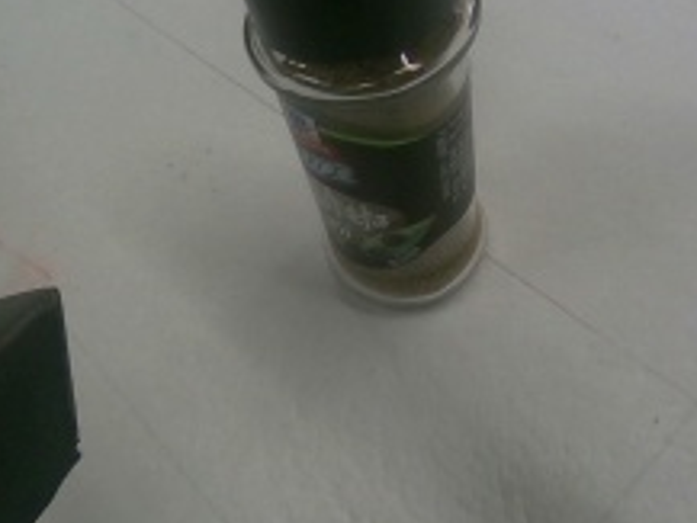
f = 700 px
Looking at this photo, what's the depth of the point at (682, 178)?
about 187 mm
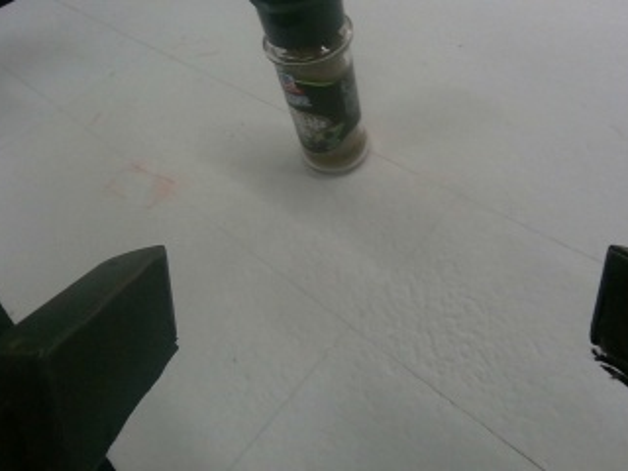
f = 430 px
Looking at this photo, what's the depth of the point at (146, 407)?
about 196 mm
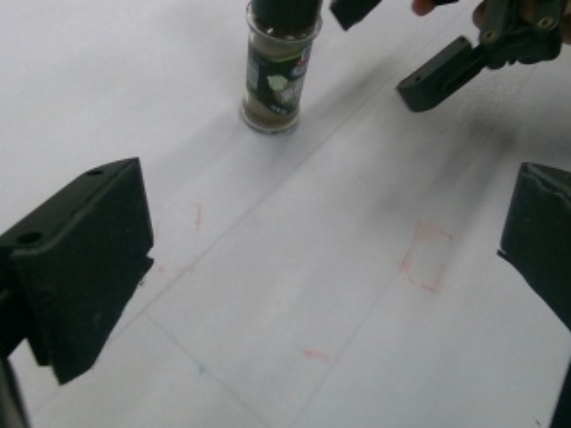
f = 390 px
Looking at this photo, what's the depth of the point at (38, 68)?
about 274 mm
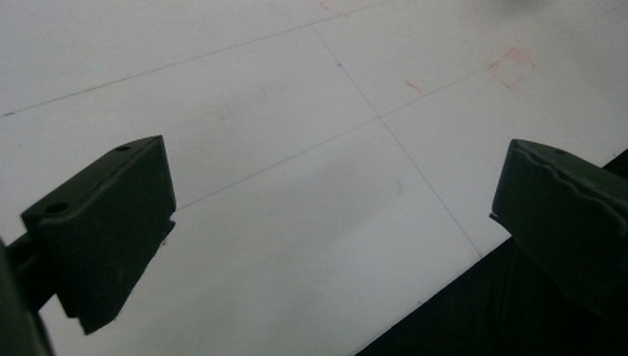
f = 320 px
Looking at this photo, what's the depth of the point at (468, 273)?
about 183 mm
